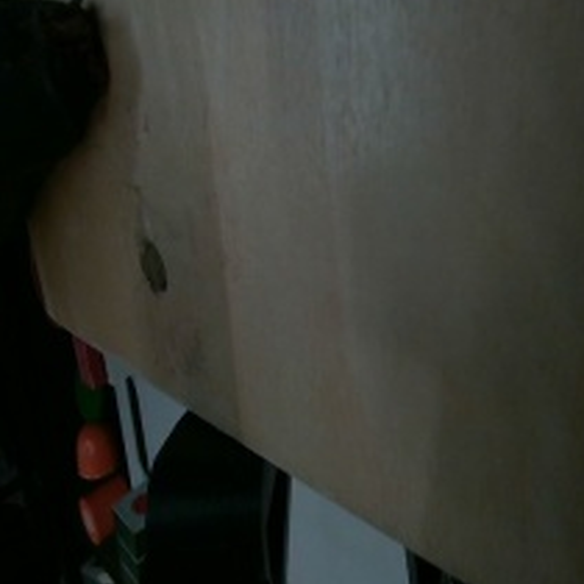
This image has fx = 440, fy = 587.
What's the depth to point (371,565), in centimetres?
24.3

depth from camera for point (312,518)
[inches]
10.7

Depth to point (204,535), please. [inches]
2.9

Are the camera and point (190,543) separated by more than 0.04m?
yes

